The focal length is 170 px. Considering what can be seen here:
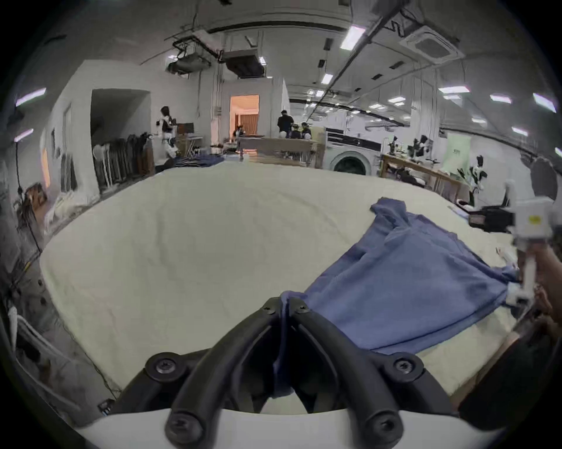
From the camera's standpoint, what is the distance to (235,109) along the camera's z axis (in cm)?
517.7

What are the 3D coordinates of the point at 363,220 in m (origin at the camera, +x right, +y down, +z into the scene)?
(0.208, -0.010, 0.388)

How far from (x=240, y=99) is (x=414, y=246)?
691.1cm

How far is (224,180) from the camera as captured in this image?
23.90 inches

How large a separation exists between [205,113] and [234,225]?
20.608 feet

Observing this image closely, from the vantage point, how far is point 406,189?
0.85m

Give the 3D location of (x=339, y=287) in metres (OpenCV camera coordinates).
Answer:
(0.067, 0.071, 0.176)

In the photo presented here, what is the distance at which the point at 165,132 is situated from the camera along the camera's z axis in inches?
100.78

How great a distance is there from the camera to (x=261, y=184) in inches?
22.99

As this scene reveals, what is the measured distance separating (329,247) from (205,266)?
206 millimetres

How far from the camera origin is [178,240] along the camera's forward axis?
0.27 meters

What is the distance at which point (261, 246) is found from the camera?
0.28 meters

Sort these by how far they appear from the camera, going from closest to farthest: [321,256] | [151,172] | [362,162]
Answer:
[321,256] < [362,162] < [151,172]

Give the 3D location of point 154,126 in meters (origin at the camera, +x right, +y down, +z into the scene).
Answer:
(-3.433, -2.668, 3.110)

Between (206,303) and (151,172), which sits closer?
(206,303)

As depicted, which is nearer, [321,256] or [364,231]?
[321,256]

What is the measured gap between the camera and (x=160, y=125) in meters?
2.37

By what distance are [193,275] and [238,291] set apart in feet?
0.23

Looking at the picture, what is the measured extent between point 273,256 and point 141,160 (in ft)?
15.89

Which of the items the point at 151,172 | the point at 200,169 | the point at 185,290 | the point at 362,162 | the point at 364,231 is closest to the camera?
the point at 185,290

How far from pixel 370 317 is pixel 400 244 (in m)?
0.21

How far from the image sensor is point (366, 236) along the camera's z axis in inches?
12.17

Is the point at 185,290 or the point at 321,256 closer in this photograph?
the point at 185,290
